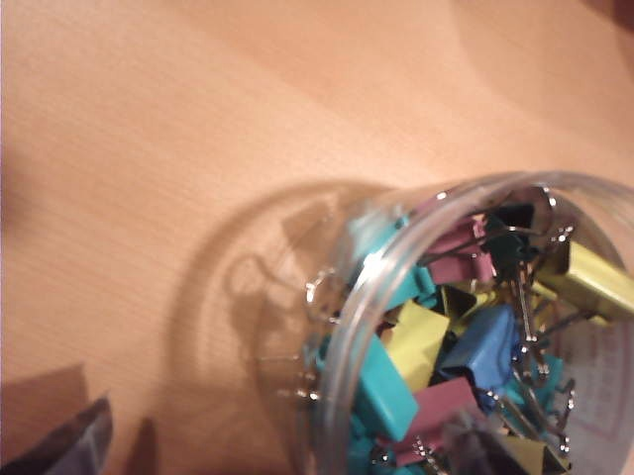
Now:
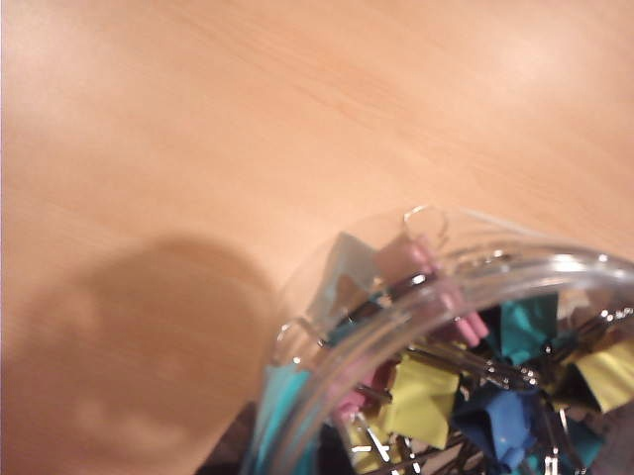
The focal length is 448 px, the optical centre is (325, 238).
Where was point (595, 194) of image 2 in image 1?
out of view
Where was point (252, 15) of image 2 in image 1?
out of view
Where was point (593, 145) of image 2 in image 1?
out of view
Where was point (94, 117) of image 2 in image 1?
out of view
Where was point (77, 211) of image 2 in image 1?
out of view
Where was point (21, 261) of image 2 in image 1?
out of view
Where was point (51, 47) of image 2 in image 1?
out of view
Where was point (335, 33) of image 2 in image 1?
out of view
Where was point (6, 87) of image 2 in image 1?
out of view
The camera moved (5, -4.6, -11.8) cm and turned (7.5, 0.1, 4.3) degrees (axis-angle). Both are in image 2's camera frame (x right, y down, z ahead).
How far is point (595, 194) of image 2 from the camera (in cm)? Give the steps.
Same point in image 1: out of view, so can't triangulate
Depth by eye ≈ 35.6 cm
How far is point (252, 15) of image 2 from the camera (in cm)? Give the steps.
Same point in image 1: out of view, so can't triangulate
Depth by eye ≈ 28.0 cm
